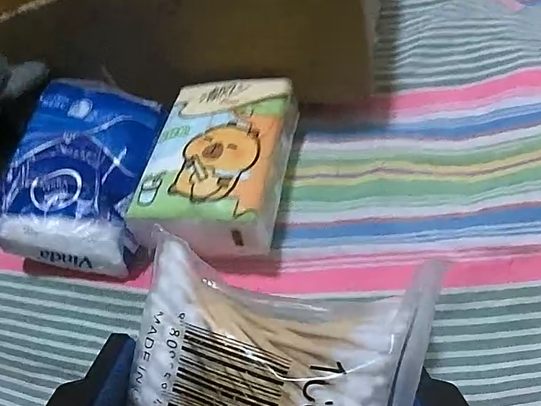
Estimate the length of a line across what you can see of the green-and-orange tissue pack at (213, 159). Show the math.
Real span ≈ 4.6 cm
Edges: (154, 145), (284, 176)
Span in the image = √((284 − 154)² + (176 − 145)²) = 134 px
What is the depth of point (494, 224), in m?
0.131
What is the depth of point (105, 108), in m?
0.166
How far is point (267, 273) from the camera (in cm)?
14.5
